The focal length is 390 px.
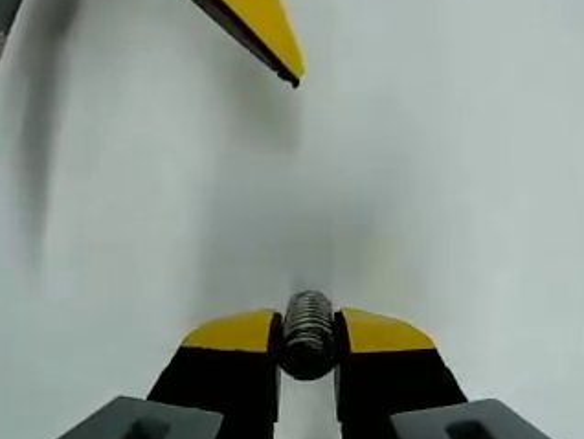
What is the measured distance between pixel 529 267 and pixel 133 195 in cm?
16.7

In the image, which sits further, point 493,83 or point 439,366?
point 493,83

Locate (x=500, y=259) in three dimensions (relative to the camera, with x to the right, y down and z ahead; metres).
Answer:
(0.084, 0.020, 0.142)

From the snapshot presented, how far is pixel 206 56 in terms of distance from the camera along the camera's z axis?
0.151 m

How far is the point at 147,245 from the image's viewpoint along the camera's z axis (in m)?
0.150

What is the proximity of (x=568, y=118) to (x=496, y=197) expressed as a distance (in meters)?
0.055

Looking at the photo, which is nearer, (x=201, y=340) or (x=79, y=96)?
(x=201, y=340)

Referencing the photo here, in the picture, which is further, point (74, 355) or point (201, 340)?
point (74, 355)

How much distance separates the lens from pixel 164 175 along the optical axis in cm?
15.1

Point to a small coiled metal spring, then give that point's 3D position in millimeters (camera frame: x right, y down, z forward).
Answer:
[309,329], at (5, 31, 107)

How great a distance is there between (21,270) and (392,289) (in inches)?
6.57

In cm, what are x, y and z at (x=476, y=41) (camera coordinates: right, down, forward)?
(8.2, -7.5, 14.4)

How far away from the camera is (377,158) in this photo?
5.74 inches

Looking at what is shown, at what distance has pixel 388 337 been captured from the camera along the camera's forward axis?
0.092 metres

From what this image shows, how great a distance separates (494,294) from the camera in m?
0.142

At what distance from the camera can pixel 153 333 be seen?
5.87 inches

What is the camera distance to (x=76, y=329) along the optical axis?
0.496 feet

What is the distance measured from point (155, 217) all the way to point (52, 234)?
5.4 cm
